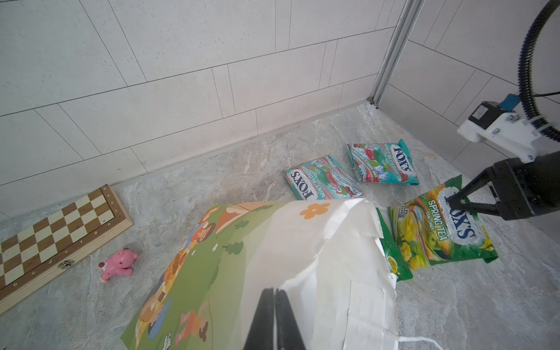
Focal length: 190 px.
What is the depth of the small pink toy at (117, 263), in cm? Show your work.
Real span ≈ 3.8 cm
Edges: (113, 255), (122, 274)
Span in pixels = √((122 − 113)² + (274 − 255)²) = 21 px
Depth = focal length × real span / span in pixels = 190 × 3.8 / 21 = 34.4 cm
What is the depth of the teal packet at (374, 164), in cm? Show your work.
Real span ≈ 15.0 cm
Edges: (352, 167), (411, 161)
Span in pixels = √((411 − 352)² + (167 − 161)²) = 59 px
Depth = focal length × real span / span in pixels = 190 × 15.0 / 59 = 48.3 cm
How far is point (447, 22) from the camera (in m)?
0.492
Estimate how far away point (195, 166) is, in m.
0.527
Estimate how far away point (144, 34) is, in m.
0.354
